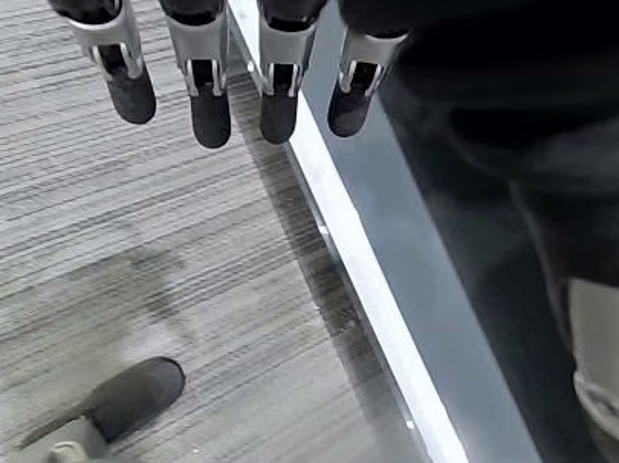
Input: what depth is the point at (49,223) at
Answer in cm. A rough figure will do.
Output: 49 centimetres
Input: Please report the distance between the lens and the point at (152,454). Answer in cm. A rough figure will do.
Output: 50 centimetres
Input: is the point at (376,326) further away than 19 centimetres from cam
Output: Yes
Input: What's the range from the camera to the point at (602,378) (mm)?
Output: 87 millimetres
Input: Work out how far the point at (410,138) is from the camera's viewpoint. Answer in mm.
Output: 489 millimetres
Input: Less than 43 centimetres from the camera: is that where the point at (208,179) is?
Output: No
